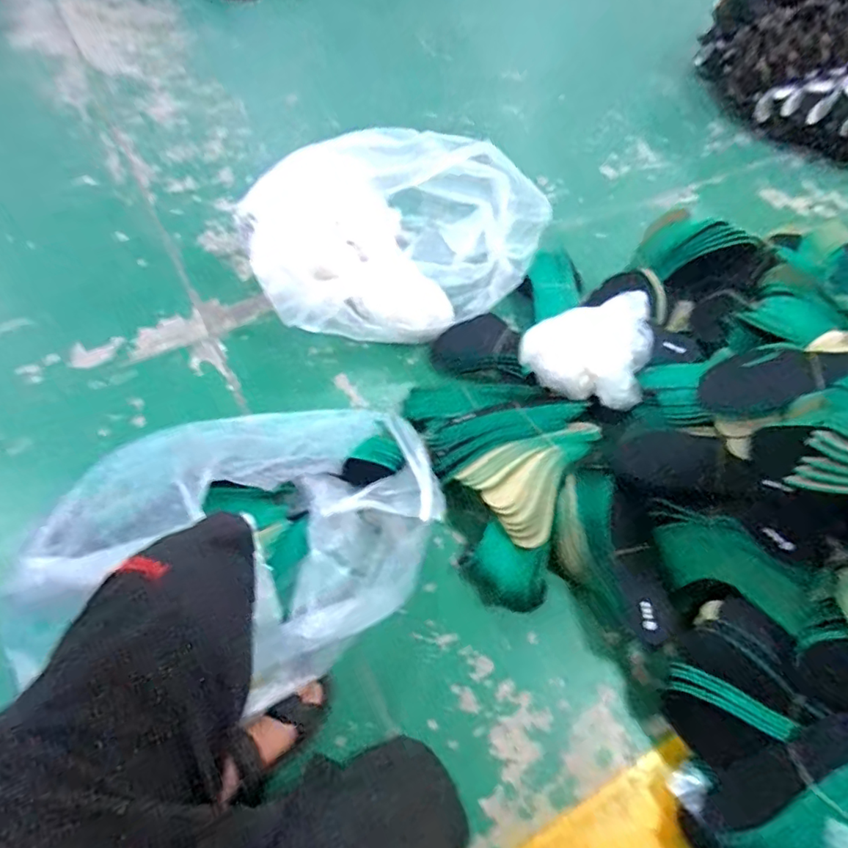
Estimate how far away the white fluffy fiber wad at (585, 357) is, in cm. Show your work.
Edges: (518, 348), (653, 348)
Actual size: about 23.9 cm
Size in the image = 653 - 518 = 135 px
Focal length: about 540 px
Distance = focal length * actual size / size in the image = 540 * 23.9 / 135 = 95.6 cm
